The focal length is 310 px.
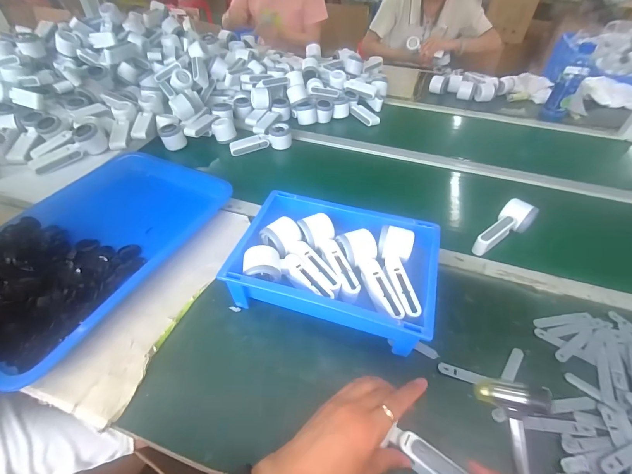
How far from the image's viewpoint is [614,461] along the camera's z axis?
0.360 meters

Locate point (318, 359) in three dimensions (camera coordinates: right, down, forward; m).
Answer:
(0.004, 0.181, 0.455)

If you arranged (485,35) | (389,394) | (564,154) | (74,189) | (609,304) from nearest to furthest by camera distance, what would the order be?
(389,394)
(609,304)
(74,189)
(564,154)
(485,35)

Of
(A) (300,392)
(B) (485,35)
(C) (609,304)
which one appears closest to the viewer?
(A) (300,392)

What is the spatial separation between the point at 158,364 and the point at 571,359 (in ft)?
1.965

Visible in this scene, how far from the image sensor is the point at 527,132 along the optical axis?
3.755ft

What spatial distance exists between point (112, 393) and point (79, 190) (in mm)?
470

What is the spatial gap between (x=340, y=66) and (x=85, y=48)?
79.9 centimetres

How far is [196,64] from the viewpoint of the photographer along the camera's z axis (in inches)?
35.55

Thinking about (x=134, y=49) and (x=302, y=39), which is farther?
(x=302, y=39)

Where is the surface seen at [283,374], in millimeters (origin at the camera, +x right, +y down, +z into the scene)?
(-47, 197, 443)

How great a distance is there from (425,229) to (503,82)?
1.047 metres

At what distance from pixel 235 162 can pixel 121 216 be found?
1.100ft

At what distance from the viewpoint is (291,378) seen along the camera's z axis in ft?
1.438

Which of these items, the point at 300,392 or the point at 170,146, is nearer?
the point at 300,392

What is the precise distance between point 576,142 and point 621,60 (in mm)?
760

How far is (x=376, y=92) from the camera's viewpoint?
41.01 inches

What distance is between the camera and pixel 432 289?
0.435 meters

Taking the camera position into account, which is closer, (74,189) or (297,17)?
(74,189)

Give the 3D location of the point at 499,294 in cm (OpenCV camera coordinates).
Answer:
(31.1, 9.7, 52.2)

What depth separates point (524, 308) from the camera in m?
0.509

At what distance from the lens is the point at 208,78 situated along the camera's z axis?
935 mm

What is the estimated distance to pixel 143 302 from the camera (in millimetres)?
495
